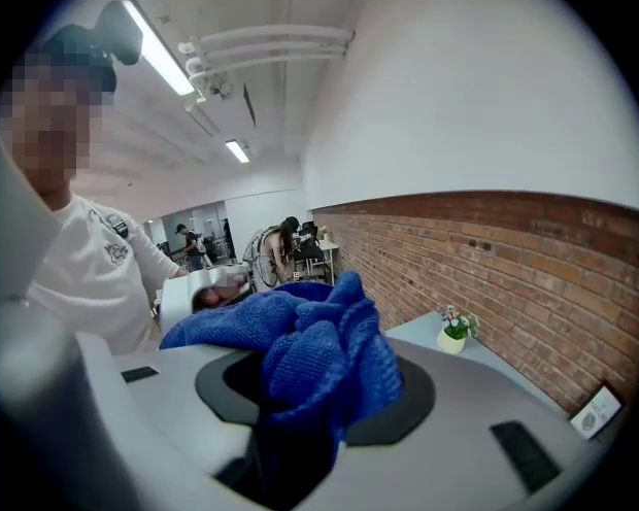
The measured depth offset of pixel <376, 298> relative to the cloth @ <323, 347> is 1.5 m.
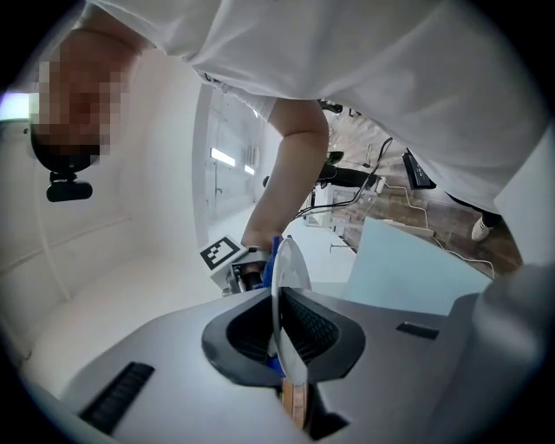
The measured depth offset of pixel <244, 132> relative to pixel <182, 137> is 3.3 m.
